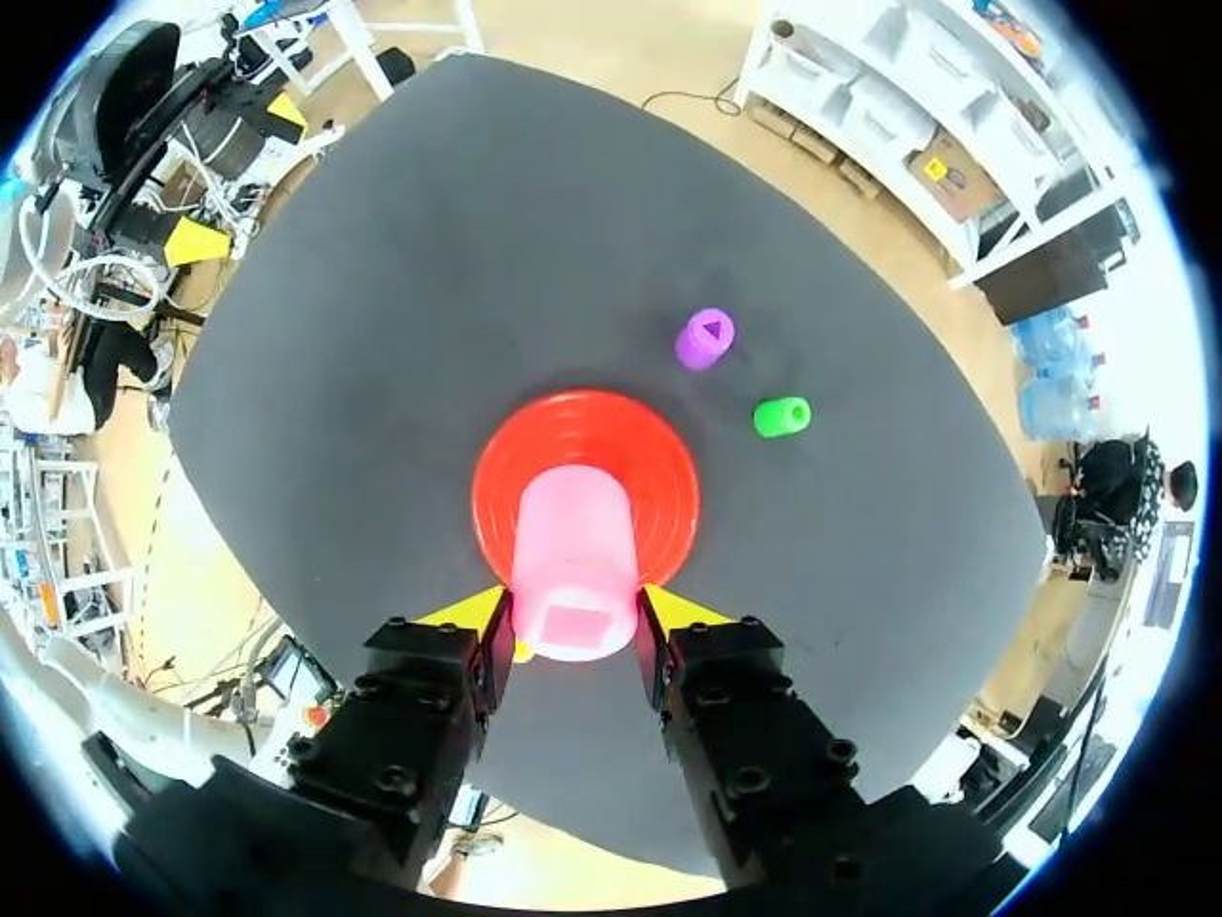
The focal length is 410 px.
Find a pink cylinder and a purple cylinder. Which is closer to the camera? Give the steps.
Pink cylinder: at (575, 583), depth ≈ 9.3 cm
Purple cylinder: at (707, 335), depth ≈ 25.9 cm
Depths: 9.3 < 25.9
Answer: pink cylinder
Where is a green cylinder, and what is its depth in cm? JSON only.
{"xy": [783, 415], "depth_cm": 25.5}
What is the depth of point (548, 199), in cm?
31.9
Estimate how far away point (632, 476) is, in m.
0.285
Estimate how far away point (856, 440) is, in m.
0.303
